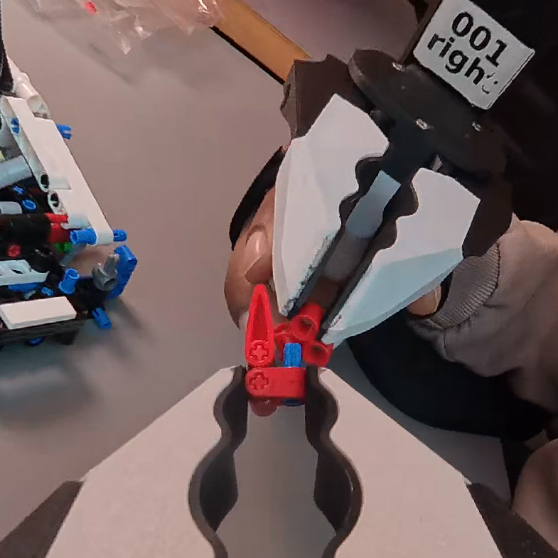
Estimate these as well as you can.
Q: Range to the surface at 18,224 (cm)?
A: 20.7 cm
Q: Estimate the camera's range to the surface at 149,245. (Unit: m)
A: 0.305 m
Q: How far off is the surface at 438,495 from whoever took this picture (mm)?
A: 87 mm
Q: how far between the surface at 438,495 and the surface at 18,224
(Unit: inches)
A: 6.8 in
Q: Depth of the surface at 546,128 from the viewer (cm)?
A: 138.5 cm
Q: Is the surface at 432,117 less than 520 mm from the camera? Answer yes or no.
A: yes
